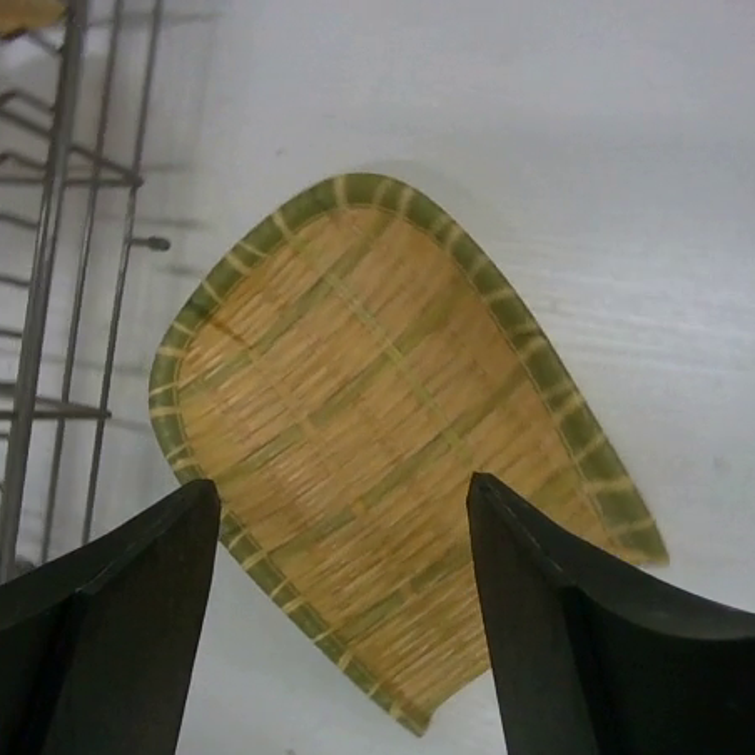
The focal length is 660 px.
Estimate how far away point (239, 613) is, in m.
0.329
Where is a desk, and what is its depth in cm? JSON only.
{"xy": [697, 201], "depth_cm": 26.0}
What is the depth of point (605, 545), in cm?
24.6
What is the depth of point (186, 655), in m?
0.122
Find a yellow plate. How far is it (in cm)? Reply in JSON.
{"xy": [380, 435], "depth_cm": 29.1}
